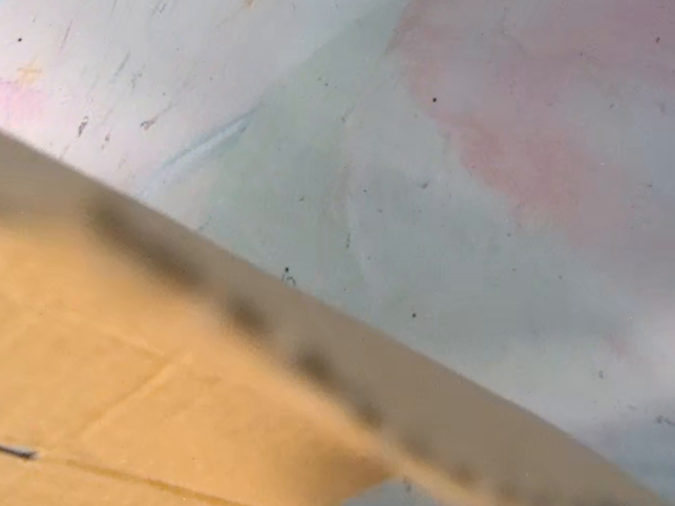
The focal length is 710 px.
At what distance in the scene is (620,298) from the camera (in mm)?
174

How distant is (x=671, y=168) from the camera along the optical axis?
179mm

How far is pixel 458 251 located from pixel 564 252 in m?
0.028

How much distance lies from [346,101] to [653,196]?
0.101 metres

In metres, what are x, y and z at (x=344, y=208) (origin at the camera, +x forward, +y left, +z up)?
(0.224, -0.002, 0.012)

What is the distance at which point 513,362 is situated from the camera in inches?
7.12

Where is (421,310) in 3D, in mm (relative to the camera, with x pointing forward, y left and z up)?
(199, -23, -16)

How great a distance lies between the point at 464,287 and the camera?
0.195 metres

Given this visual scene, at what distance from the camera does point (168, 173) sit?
0.271m

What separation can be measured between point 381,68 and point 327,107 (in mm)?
22

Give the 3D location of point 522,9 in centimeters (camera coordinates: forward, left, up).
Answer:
(21.6, -5.4, 6.7)

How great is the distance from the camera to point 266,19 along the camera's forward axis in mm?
273

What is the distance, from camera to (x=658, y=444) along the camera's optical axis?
159 mm

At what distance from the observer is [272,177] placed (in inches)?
9.61

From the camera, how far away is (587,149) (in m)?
0.191
